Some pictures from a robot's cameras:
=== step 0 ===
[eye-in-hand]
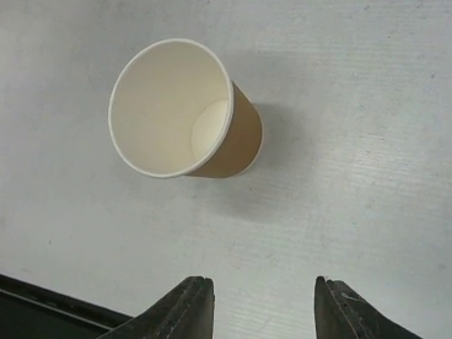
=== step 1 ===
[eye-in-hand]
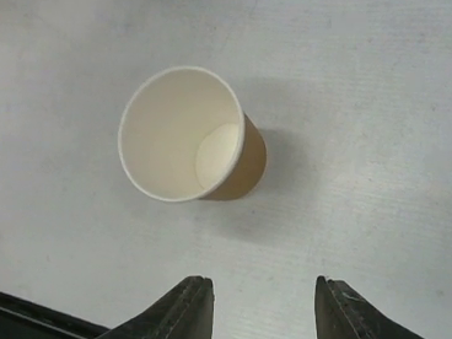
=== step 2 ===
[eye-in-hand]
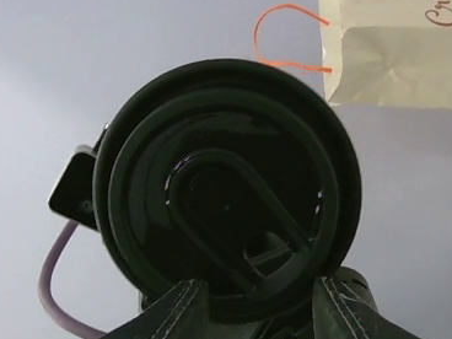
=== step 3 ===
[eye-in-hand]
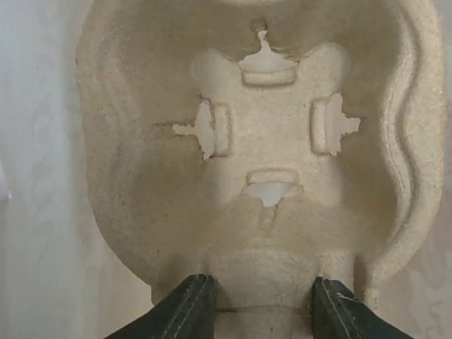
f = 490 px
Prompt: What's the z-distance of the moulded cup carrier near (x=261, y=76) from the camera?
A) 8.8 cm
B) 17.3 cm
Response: B) 17.3 cm

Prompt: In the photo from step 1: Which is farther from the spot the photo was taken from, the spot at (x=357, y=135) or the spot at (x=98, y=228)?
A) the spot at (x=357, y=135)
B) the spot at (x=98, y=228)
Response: B) the spot at (x=98, y=228)

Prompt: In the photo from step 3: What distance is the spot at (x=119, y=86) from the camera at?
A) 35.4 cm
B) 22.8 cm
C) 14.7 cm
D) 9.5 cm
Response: C) 14.7 cm

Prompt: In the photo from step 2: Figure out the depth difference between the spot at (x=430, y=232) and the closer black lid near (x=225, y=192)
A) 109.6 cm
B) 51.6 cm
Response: B) 51.6 cm

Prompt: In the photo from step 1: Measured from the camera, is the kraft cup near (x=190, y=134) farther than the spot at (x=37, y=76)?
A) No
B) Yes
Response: A) No

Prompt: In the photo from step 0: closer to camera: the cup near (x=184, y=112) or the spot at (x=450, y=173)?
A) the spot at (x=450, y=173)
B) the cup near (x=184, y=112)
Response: A) the spot at (x=450, y=173)

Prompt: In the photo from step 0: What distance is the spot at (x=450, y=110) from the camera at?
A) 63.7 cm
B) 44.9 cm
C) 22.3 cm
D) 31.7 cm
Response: D) 31.7 cm

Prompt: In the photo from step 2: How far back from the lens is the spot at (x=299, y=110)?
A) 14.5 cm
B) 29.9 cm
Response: A) 14.5 cm

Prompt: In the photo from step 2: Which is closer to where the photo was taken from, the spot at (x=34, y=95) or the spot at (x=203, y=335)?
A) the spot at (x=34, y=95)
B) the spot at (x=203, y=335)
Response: B) the spot at (x=203, y=335)

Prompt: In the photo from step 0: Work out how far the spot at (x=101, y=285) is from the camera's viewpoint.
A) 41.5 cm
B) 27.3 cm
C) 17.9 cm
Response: A) 41.5 cm

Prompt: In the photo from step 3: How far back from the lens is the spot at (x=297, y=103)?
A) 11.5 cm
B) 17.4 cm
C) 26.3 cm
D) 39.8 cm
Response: B) 17.4 cm

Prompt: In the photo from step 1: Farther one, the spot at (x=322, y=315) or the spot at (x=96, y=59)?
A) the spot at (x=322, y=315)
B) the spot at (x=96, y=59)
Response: B) the spot at (x=96, y=59)

